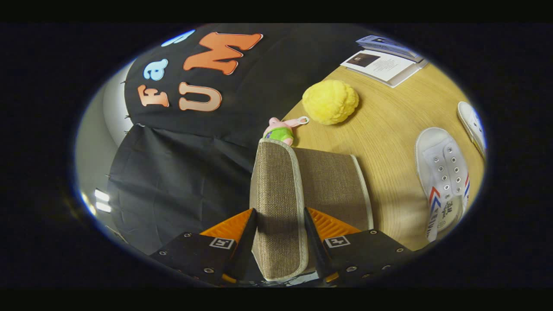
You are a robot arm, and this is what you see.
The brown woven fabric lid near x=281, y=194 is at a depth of 145 millimetres.
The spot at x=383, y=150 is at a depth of 224 millimetres.
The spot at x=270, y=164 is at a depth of 160 millimetres.
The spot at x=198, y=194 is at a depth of 838 millimetres.
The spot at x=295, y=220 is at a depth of 133 millimetres.
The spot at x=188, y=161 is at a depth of 878 millimetres.
